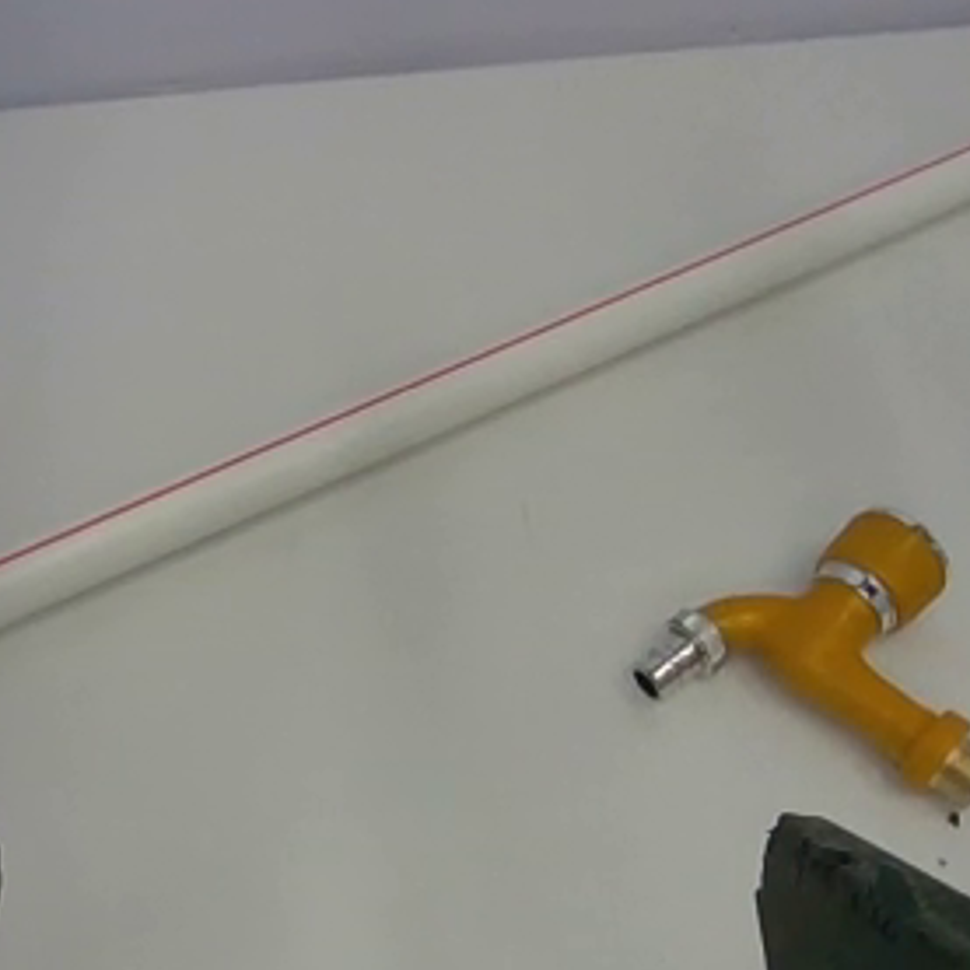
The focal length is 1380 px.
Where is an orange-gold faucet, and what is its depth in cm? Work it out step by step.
Position in the image: (877, 579)
Edge pixels: (821, 708), (891, 514)
Apparent size = √((891 - 821)² + (708 - 514)²) = 206 px
Actual size ≈ 7.1 cm
Depth = focal length · actual size / apparent size = 1380 · 7.1 / 206 = 47.6 cm
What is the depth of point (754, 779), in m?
0.445
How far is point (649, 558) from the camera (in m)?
0.500
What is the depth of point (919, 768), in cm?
42.9
